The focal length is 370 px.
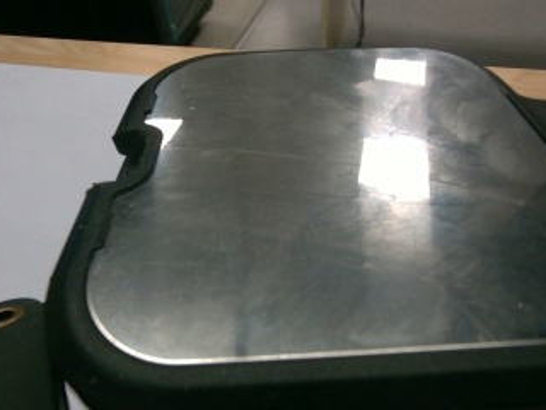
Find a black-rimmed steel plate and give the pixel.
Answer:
(352, 214)

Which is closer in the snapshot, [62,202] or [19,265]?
[19,265]

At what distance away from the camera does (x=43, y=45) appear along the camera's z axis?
378 millimetres

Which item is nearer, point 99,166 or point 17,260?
point 17,260

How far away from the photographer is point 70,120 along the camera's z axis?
0.850 ft

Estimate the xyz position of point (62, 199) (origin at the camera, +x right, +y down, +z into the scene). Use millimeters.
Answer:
(-117, -3, 210)

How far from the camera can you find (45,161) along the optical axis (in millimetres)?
232

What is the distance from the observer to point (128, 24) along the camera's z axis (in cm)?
137.9

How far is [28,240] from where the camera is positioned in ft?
0.633

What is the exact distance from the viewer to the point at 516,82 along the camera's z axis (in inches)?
10.36

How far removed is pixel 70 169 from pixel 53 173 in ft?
0.033

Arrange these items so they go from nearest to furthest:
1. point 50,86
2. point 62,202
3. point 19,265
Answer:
point 19,265 < point 62,202 < point 50,86

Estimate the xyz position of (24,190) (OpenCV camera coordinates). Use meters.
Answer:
(-0.142, -0.008, 0.217)

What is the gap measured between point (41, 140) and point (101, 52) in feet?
0.506

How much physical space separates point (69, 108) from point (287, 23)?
5.935 ft

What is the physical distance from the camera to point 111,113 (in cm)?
26.0

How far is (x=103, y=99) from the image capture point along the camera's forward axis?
272mm

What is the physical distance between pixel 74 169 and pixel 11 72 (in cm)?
15.4
